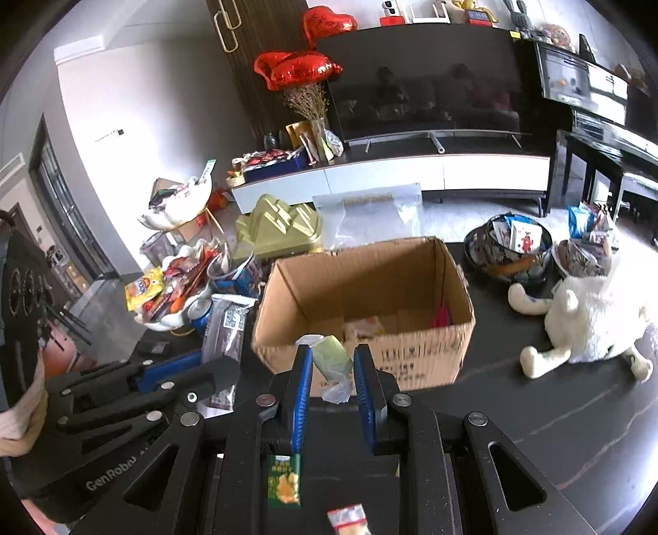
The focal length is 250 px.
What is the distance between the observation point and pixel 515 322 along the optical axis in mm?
344

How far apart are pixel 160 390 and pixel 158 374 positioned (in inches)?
1.49

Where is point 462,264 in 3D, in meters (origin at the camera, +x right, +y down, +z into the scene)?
(0.266, -0.040, 0.476)

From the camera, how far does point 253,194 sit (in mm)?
1474

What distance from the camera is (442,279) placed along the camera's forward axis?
0.33 metres

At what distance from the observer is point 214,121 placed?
2473 mm

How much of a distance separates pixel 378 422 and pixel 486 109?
5.577 feet

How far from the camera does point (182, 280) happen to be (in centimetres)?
49.5

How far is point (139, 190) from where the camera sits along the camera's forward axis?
66.17 inches

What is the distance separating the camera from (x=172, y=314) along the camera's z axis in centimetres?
41.0

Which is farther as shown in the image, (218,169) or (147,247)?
(218,169)

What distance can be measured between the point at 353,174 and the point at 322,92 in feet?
1.86

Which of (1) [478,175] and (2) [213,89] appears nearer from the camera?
(1) [478,175]

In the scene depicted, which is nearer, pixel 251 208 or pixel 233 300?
pixel 233 300

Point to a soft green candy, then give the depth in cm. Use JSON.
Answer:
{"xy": [332, 356], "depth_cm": 13.0}

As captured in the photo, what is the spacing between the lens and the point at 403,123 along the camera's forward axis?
1.25 metres

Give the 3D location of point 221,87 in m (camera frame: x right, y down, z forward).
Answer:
(-1.528, -2.661, 2.433)

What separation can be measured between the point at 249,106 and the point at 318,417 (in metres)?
1.88
